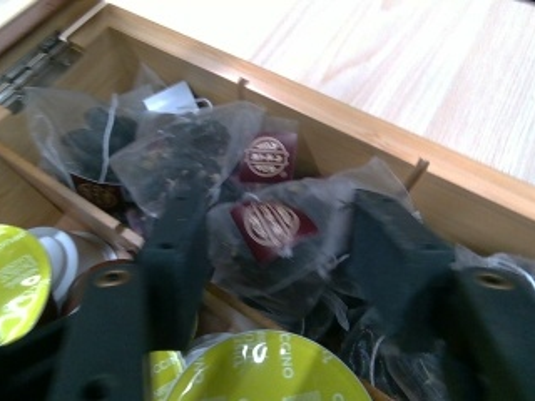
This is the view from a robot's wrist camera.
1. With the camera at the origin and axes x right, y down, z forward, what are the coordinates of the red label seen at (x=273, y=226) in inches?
(0.3, 0.3, 4.2)
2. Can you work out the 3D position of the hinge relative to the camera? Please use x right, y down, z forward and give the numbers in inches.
(-3.4, -2.1, 5.7)
